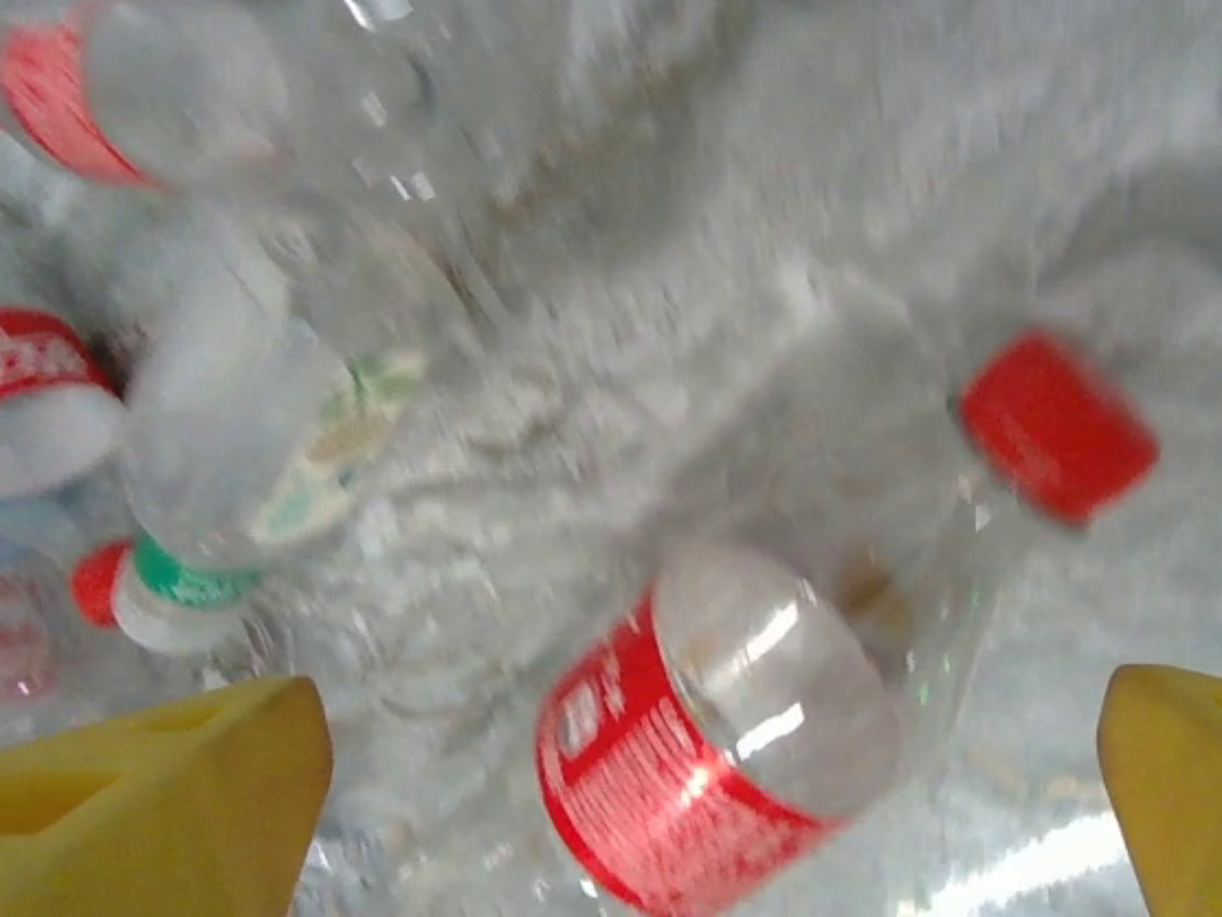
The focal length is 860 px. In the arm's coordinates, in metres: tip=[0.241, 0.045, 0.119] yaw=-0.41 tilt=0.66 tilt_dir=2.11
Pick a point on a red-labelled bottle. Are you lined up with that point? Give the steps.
Red-labelled bottle: at (715, 753)
Where the gripper would land if lowered straight down: (977, 519)
Error right in the image ≈ -0.028 m
Error up in the image ≈ -0.031 m
Image right, in the arm's axes = (cos(yaw), sin(yaw)) = (cos(-0.41), sin(-0.41)) = (0.917, -0.399)
Image up, in the arm's axes = (-sin(yaw), cos(yaw)) = (0.399, 0.917)
Move = error right × image right + error up × image up = -0.028 × (0.917, -0.399) + (-0.031) × (0.399, 0.917) = (-0.038, -0.017) m
Target = tip + move = (0.241, 0.045) + (-0.038, -0.017) = (0.203, 0.028) m
Length of the move = √((-0.038)² + (-0.017)²) = 0.042 m
Lined up (within 0.02 m)? 0.042 ≥ 0.02, so no
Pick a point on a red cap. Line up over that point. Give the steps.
Red cap: at (1060, 427)
Where the gripper would land if lowered straight down: (977, 519)
Error right in the image ≈ 0.023 m
Error up in the image ≈ 0.025 m
Image right, in the arm's axes = (cos(yaw), sin(yaw)) = (cos(-0.41), sin(-0.41)) = (0.917, -0.399)
Image up, in the arm's axes = (-sin(yaw), cos(yaw)) = (0.399, 0.917)
Move = error right × image right + error up × image up = 0.023 × (0.917, -0.399) + 0.025 × (0.399, 0.917) = (0.031, 0.014) m
Target = tip + move = (0.241, 0.045) + (0.031, 0.014) = (0.272, 0.059) m
Length of the move = √(0.031² + 0.014²) = 0.034 m
Lined up to begin with (within 0.02 m)? 0.034 ≥ 0.02, so no
